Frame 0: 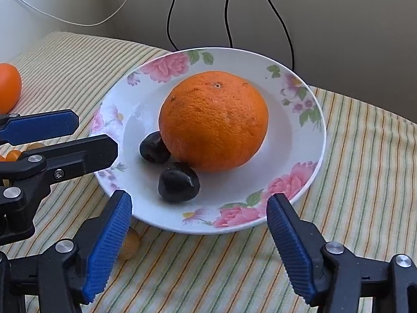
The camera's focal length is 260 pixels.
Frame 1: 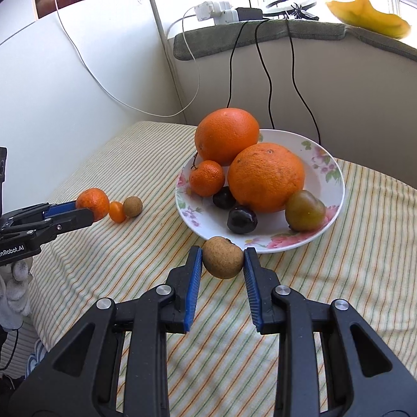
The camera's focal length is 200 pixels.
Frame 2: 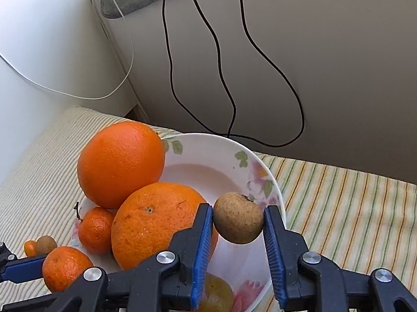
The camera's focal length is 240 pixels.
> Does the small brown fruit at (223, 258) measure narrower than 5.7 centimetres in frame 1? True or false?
true
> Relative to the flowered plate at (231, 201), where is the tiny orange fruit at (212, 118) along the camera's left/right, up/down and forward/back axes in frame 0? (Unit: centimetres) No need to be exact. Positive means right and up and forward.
(-1, 5, -1)
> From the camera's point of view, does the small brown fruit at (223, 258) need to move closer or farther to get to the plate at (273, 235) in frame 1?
farther
